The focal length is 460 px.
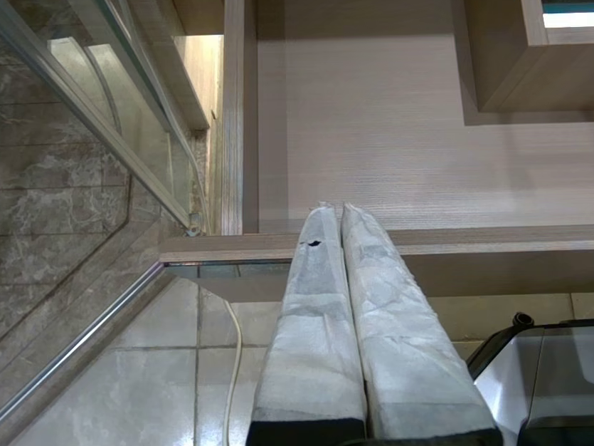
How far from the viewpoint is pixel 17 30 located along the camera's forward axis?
0.275 meters

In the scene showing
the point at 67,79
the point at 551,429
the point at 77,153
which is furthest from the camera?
the point at 77,153

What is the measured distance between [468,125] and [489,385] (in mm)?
257

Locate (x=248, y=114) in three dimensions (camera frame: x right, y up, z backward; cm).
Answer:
(-4.2, 9.3, -40.4)

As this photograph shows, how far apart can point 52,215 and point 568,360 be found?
2.199 feet

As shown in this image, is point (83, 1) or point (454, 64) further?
point (454, 64)

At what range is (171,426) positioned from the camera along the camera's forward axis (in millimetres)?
605

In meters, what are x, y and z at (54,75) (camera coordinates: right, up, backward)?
(-0.161, 0.097, -0.311)

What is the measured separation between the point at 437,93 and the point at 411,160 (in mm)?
79

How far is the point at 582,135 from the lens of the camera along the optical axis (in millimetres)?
485

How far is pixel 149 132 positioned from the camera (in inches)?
19.50

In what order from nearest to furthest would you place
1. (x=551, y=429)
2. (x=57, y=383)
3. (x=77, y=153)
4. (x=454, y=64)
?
1. (x=551, y=429)
2. (x=454, y=64)
3. (x=57, y=383)
4. (x=77, y=153)

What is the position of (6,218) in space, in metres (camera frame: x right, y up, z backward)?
(-0.421, 0.006, -0.671)

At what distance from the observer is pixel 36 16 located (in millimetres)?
298

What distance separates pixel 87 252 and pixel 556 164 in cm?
60.0

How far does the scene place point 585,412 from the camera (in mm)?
418

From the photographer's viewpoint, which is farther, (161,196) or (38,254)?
(38,254)

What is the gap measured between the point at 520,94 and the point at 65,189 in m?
0.608

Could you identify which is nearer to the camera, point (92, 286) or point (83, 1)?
point (83, 1)

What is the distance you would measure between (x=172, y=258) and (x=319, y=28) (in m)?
0.351

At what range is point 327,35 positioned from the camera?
50.7 centimetres

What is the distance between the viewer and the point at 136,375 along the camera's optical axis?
623 mm

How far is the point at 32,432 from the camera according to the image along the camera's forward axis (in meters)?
0.603
